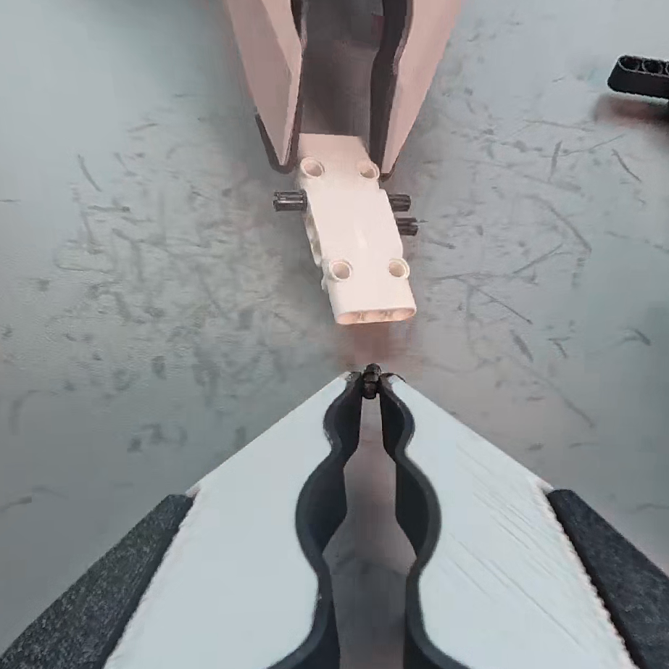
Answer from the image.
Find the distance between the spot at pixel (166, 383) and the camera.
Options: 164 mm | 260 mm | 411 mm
164 mm
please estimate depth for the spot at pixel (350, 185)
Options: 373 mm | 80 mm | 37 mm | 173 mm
173 mm
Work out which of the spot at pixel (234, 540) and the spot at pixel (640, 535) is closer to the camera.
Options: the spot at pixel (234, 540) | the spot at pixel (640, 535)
the spot at pixel (234, 540)
